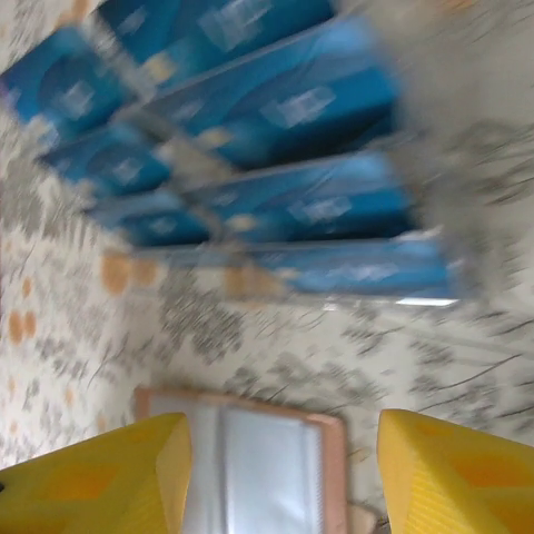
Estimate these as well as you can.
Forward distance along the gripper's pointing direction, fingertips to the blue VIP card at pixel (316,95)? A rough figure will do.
Around 0.07 m
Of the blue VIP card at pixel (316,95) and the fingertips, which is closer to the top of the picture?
The blue VIP card at pixel (316,95)
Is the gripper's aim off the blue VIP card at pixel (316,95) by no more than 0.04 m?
No
